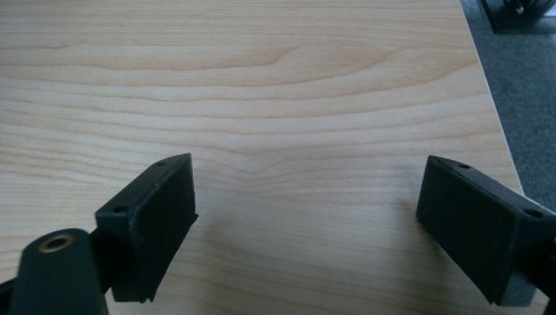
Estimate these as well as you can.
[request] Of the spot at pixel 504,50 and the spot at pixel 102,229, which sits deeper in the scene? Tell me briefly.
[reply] Looks like the spot at pixel 504,50.
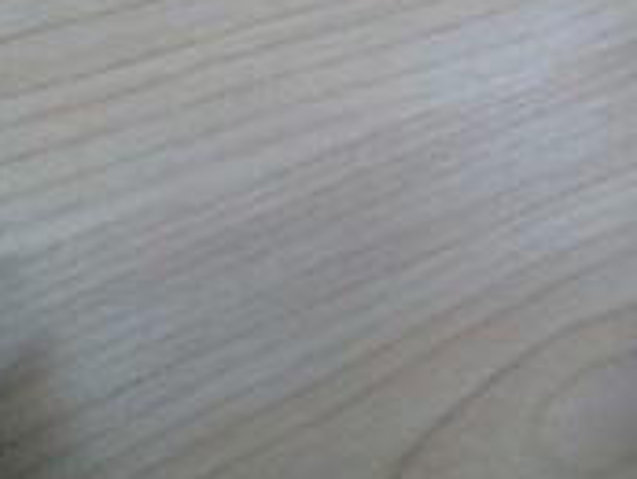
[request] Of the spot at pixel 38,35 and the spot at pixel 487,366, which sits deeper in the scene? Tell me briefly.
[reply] Looks like the spot at pixel 38,35.
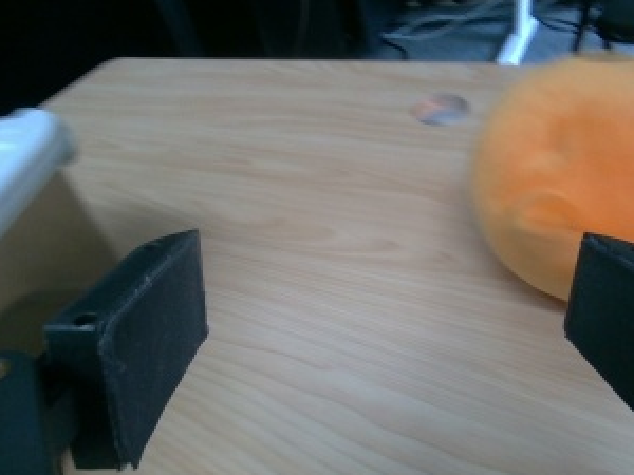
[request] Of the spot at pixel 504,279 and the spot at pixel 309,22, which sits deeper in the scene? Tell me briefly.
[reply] Looks like the spot at pixel 309,22.
